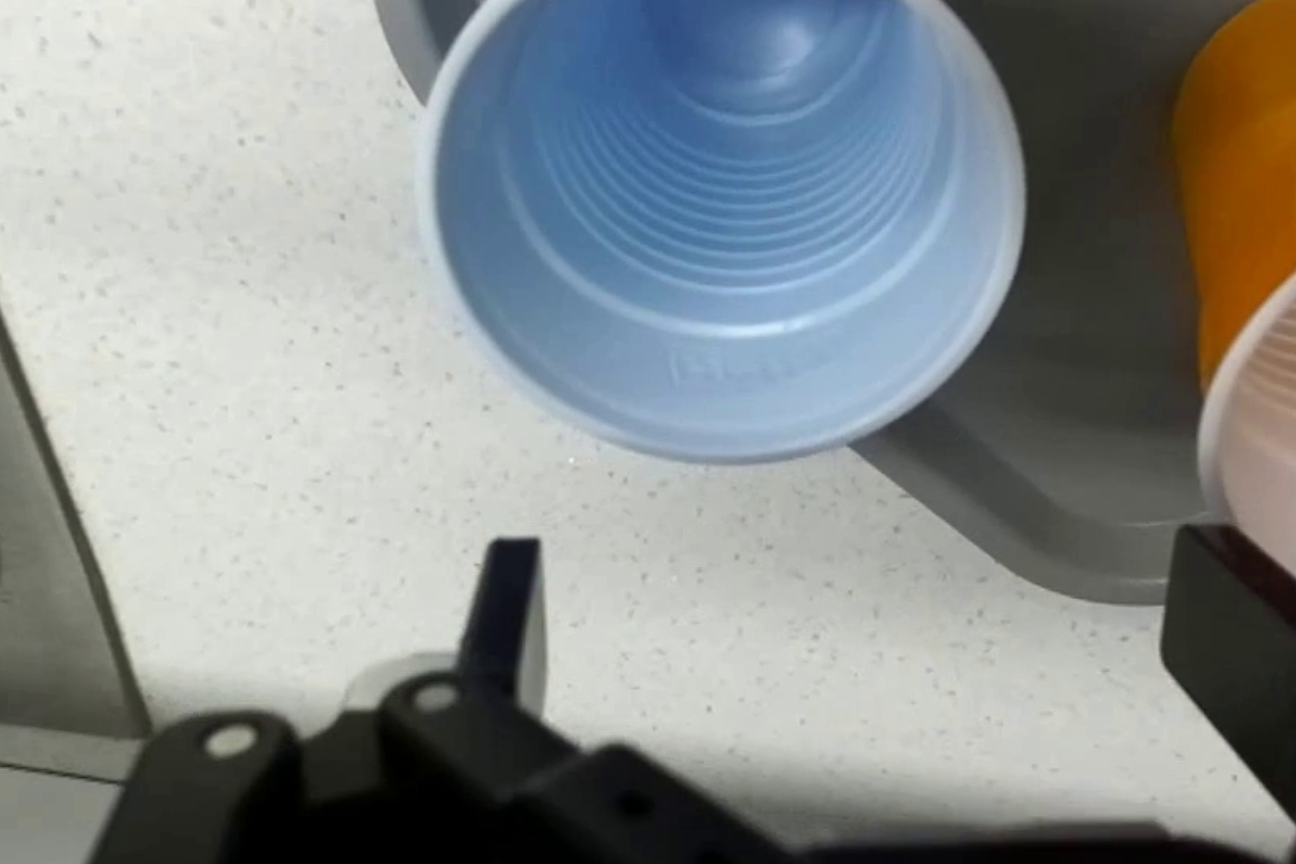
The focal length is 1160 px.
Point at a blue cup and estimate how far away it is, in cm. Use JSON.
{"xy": [723, 172], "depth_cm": 26.6}
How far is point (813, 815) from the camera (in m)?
0.47
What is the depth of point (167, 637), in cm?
45.9
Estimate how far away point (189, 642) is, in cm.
46.0
